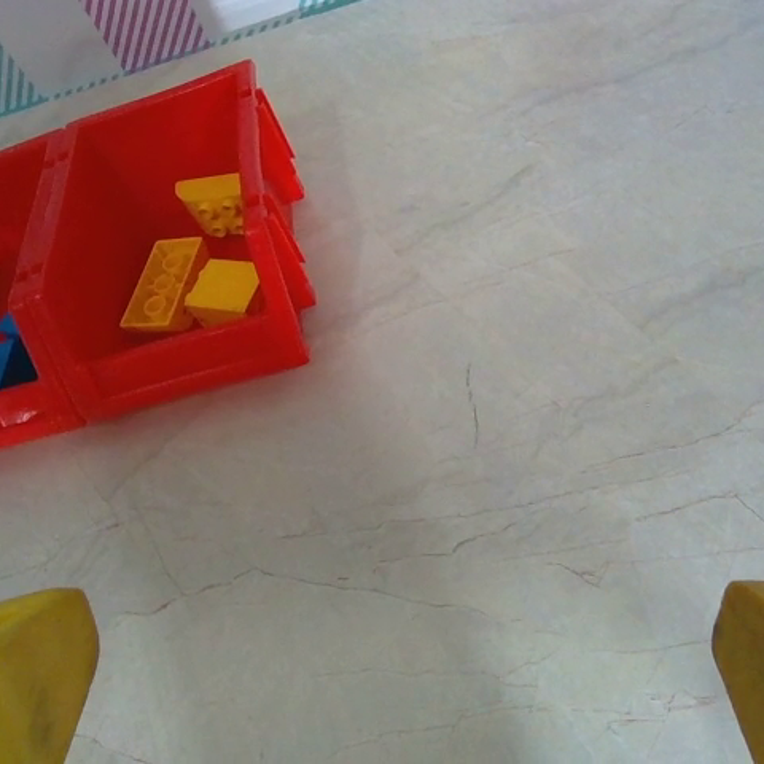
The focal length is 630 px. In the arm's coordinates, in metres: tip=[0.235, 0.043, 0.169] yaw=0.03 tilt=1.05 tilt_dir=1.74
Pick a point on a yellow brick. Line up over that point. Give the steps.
Yellow brick: at (226, 287)
Going straight down, the gripper lands at: (508, 715)
Error right in the picture ≈ -0.122 m
Error up in the picture ≈ 0.198 m
Picture right, in the arm's axes = (cos(yaw), sin(yaw)) = (cos(0.03), sin(0.03)) = (1.000, 0.030)
Picture up, in the arm's axes = (-sin(yaw), cos(yaw)) = (-0.030, 1.000)
Move = error right * picture right + error up * picture up = -0.122 * (1.000, 0.030) + 0.198 * (-0.030, 1.000) = (-0.128, 0.194) m
New position = tip + move = (0.235, 0.043) + (-0.128, 0.194) = (0.107, 0.237) m
Length of the move = sqrt((-0.128)^2 + 0.194^2) = 0.232 m
Lined up already (within 0.02 m)? 0.232 >= 0.02, so no
